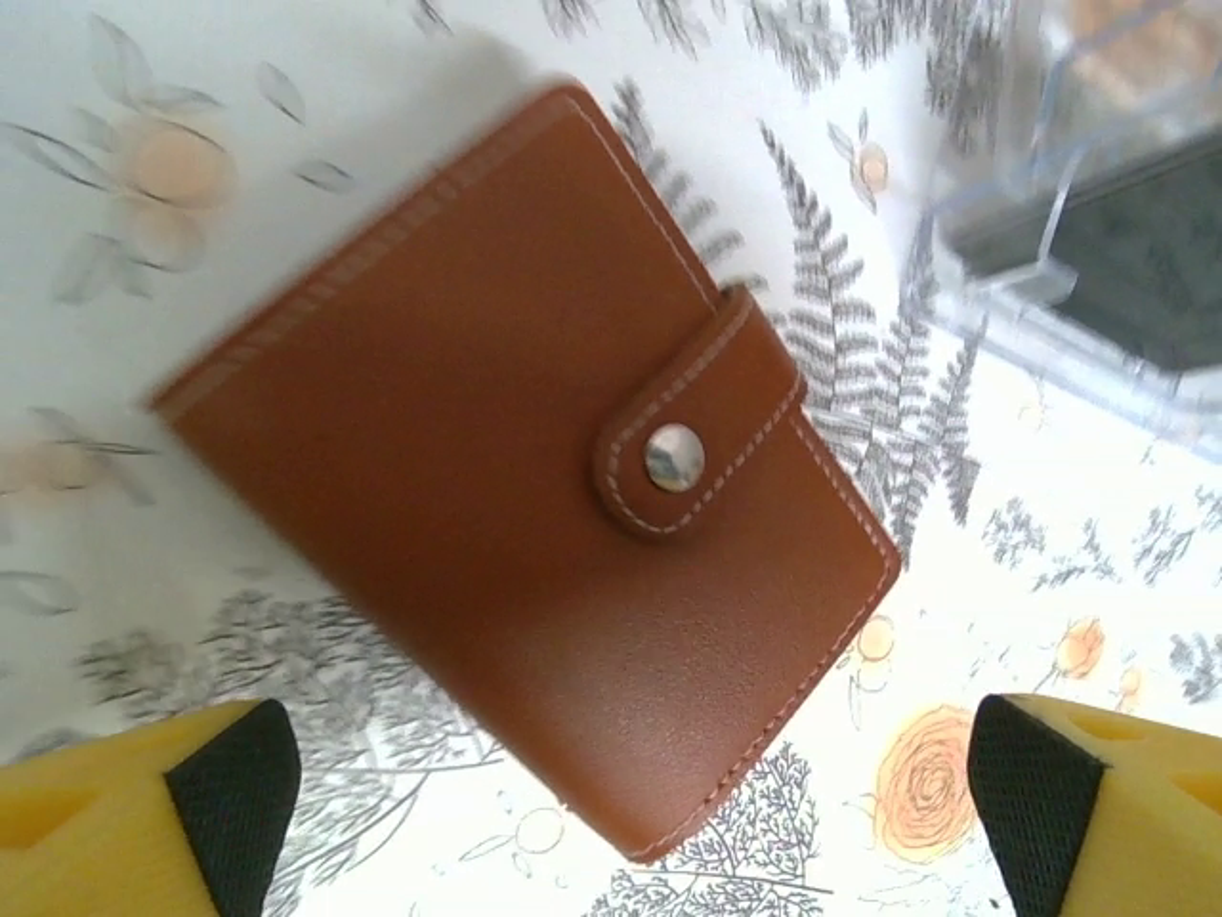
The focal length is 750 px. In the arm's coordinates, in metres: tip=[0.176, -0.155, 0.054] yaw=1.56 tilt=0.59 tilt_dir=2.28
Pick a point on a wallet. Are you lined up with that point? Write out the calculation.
Wallet: pixel (531, 440)
Going straight down, the gripper lands at: (570, 679)
Offset right in the picture: about -0.005 m
Offset up in the picture: about 0.036 m
Picture right, in the arm's axes = (cos(yaw), sin(yaw)) = (cos(1.56), sin(1.56)) = (0.011, 1.000)
Picture up, in the arm's axes = (-sin(yaw), cos(yaw)) = (-1.000, 0.011)
Move = offset right * picture right + offset up * picture up = -0.005 * (0.011, 1.000) + 0.036 * (-1.000, 0.011) = (-0.036, -0.005) m
New position = tip + move = (0.176, -0.155) + (-0.036, -0.005) = (0.140, -0.160) m
Length of the move = sqrt((-0.036)^2 + (-0.005)^2) = 0.036 m
Lined up (within 0.02 m)? 0.036 >= 0.02, so no
